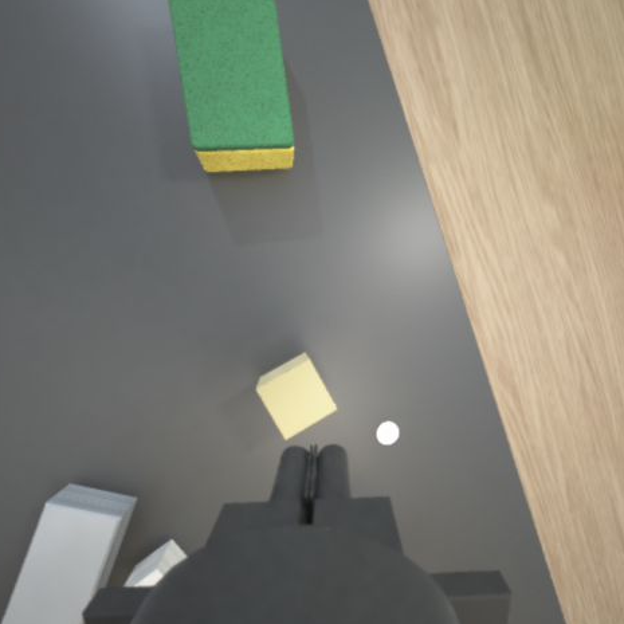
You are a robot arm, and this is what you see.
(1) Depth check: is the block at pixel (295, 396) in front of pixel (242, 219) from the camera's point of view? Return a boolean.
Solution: True
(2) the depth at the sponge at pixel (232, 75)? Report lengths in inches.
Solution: 8.0 inches.
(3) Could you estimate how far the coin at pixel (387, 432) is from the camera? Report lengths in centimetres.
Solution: 24.1 centimetres.
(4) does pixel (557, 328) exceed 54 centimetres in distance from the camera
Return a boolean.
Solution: True
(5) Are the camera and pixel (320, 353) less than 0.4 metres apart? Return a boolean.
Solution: True
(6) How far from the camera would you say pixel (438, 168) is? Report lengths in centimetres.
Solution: 113.6 centimetres.
